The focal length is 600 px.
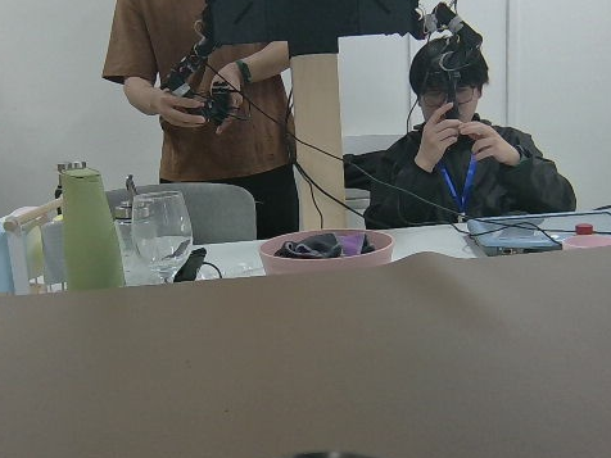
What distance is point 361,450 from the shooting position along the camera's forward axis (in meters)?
0.328

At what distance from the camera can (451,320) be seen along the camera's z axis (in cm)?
51.5

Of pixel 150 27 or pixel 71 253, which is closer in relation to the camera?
pixel 71 253

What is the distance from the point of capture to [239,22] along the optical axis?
1220 mm

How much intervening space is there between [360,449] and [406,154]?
4.702ft

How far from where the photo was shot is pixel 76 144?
251.5cm

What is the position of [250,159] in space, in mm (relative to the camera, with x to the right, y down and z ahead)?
(-149, -188, 1628)

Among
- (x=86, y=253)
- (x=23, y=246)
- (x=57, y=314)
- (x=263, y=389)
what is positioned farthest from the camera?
(x=23, y=246)

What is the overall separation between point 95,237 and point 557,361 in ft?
1.753

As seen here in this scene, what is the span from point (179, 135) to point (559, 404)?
4.634ft

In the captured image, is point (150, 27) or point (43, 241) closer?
point (43, 241)

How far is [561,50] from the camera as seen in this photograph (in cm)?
268.1

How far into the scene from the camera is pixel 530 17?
2.644 metres

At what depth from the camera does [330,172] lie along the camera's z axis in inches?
50.48

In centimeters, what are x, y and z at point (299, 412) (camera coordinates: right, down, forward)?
(-0.4, 11.6, 37.4)

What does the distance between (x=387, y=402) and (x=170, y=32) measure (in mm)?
1427

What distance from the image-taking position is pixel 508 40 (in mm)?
2651

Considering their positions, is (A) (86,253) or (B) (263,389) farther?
(A) (86,253)

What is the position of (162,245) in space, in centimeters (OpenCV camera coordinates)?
(-18.2, 2.1, 75.4)

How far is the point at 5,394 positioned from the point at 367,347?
0.272 metres

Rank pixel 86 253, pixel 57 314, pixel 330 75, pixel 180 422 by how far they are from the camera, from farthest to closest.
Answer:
pixel 330 75 → pixel 86 253 → pixel 57 314 → pixel 180 422

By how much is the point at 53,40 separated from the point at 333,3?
164.0cm

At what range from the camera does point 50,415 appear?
15.41 inches
